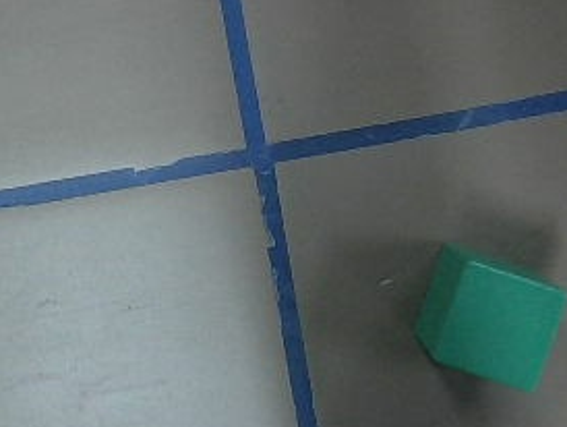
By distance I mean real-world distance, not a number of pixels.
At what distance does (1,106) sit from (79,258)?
8.4 cm

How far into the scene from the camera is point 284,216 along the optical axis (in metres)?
0.481

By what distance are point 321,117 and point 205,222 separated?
0.078 m

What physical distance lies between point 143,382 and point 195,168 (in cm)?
11.1

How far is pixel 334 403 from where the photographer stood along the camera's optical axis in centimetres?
49.6

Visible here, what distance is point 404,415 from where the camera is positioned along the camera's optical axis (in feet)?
1.639

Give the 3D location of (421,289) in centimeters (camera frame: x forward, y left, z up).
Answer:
(49.1, -6.9, -3.8)

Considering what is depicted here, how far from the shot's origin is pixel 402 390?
49.8 cm

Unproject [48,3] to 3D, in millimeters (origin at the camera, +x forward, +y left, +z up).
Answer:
(458, 115, 102)

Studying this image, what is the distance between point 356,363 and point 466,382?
57 millimetres

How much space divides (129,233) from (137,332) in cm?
5.1

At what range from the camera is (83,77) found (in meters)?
0.464

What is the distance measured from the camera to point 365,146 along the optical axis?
478 millimetres

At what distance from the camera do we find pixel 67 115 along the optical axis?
0.466 meters

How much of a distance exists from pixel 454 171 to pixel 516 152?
0.032 metres

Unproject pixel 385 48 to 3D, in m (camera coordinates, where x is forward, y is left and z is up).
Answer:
(0.472, -0.050, 0.081)

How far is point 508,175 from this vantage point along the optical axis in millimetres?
485

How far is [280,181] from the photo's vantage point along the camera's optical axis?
47.8cm
